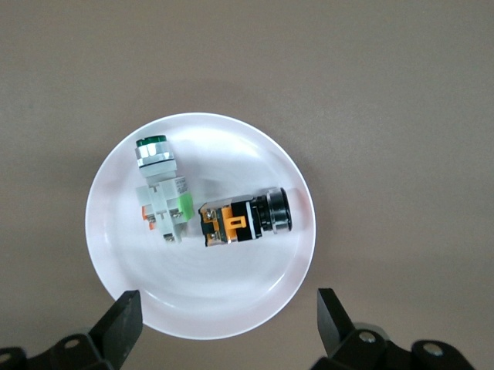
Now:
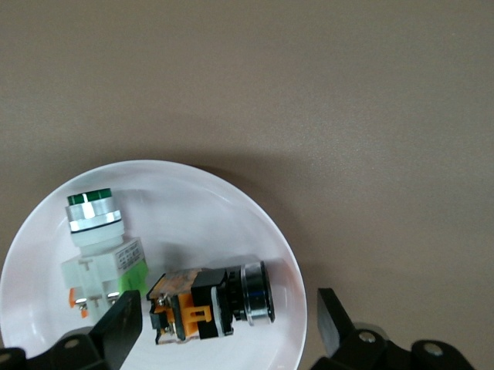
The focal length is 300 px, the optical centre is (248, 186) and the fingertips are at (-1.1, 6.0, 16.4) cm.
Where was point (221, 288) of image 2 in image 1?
[253, 202]
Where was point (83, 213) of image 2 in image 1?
[148, 152]
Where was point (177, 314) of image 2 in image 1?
[221, 223]
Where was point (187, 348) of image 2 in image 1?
[229, 249]
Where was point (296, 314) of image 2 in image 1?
[307, 228]
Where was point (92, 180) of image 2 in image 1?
[151, 130]
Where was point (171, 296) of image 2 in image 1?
[216, 209]
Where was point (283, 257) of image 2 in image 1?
[297, 186]
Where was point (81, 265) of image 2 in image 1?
[150, 188]
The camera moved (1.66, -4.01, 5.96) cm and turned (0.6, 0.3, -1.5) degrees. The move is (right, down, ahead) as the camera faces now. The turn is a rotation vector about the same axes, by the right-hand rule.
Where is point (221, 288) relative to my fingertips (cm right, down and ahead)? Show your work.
Same point in image 1: (253, 202)
Lens distortion: small
Corrected for the turn = (253, 202) rotated by (-0.6, -0.3, 1.5) degrees = (251, 205)
Shift in y = 205 - 288 = -83 px
Pixels from centre = 205 - 186 = 19 px
Depth = (focal length × move down - pixels from centre × move ahead) / shift = (300 × (-4.01) - 19 × 5.96) / (-83) = (-1203 - 113.24) / (-83) = -1316.24 / (-83) = 15.9 cm
Right of the camera = (x - centre x) × depth / focal length = (221 - 248) × 15.9 / 300 = -1.4 cm
Down from the camera = (y - centre y) × depth / focal length = (288 - 186) × 15.9 / 300 = 5.4 cm
Offset = (right, down, depth) - fingertips = (-1.4, 5.4, 15.9) - (-1.1, 6.0, 16.4) = (-0.3, -0.6, -0.5) cm
Between the fingers? yes
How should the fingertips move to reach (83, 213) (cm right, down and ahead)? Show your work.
Same point in image 1: (148, 152)
Lens distortion: small
Corrected for the turn = (148, 152) rotated by (-0.6, -0.3, 1.5) degrees = (147, 152)
Shift in x = 147 - 83 = 64 px
Pixels from centre = 147 - 248 = -101 px
Depth = (focal length × move right - pixels from centre × move ahead) / shift = (300 × 1.66 - (-101) × 5.96) / 64 = (498 - (-601.96)) / 64 = 1099.96 / 64 = 17.2 cm
Right of the camera = (x - centre x) × depth / focal length = (83 - 248) × 17.2 / 300 = -9.5 cm
Down from the camera = (y - centre y) × depth / focal length = (213 - 186) × 17.2 / 300 = 1.5 cm
Offset = (right, down, depth) - fingertips = (-9.5, 1.5, 17.2) - (-1.1, 6.0, 16.4) = (-8.4, -4.5, 0.8) cm
Between the fingers? no
